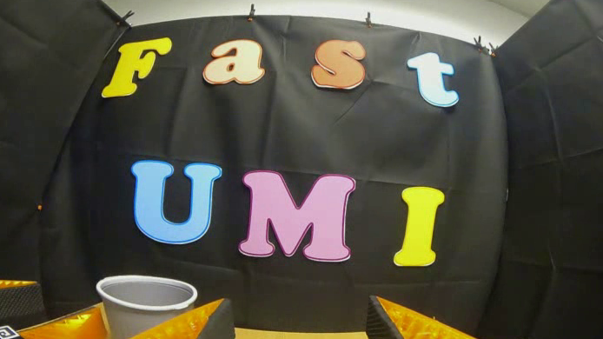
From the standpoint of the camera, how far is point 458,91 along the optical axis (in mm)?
884

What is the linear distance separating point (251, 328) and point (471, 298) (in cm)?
76.6

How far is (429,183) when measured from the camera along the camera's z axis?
2.665ft

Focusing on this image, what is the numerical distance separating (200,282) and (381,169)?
673 mm

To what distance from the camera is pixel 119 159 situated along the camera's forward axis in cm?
76.5

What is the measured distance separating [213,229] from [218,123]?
1.161 ft

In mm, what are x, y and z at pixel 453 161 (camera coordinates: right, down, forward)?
(511, -37, 832)

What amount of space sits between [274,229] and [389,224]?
0.34 meters

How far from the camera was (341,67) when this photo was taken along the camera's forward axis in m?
0.86

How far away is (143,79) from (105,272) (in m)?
0.77

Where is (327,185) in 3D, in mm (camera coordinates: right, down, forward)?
(73, 52, 789)

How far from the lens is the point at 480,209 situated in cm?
80.2

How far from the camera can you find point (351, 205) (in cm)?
78.7

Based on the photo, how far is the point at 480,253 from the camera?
0.78 meters

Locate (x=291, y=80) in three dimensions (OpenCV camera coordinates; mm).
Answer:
(-31, -318, 832)

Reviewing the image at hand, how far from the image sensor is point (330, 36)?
0.89 m

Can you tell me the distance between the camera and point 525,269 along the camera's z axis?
0.64 meters

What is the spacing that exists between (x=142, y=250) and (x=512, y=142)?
1.36 m
